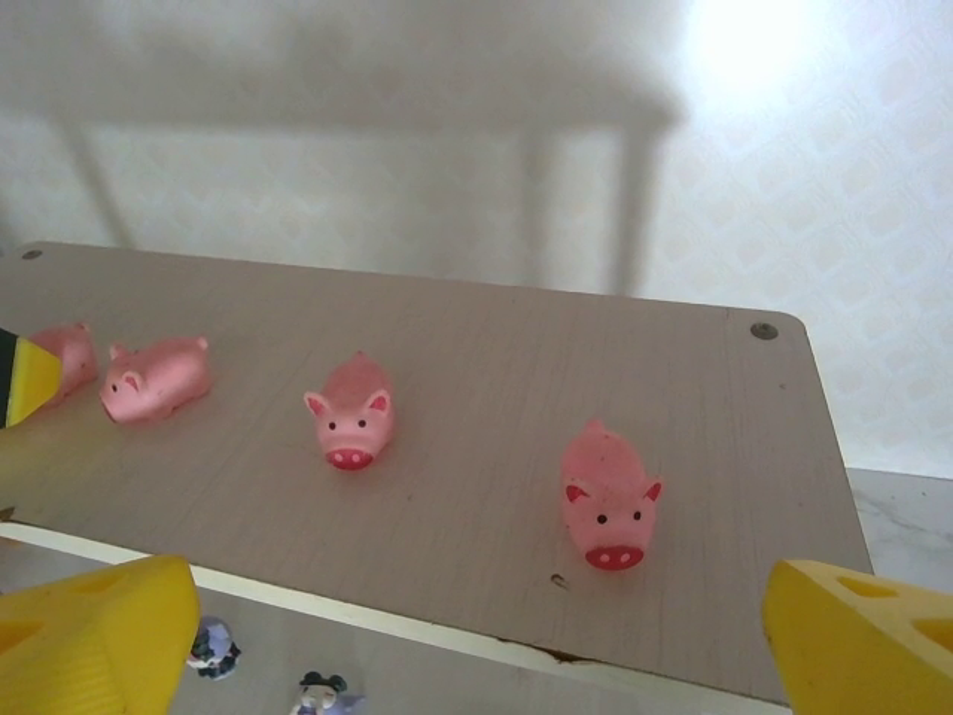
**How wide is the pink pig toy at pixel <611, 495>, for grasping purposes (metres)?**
0.030 metres

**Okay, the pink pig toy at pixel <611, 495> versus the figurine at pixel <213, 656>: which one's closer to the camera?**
the pink pig toy

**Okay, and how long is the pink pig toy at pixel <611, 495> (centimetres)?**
4.5 centimetres

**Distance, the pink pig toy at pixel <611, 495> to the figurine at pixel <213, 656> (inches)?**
14.8 inches

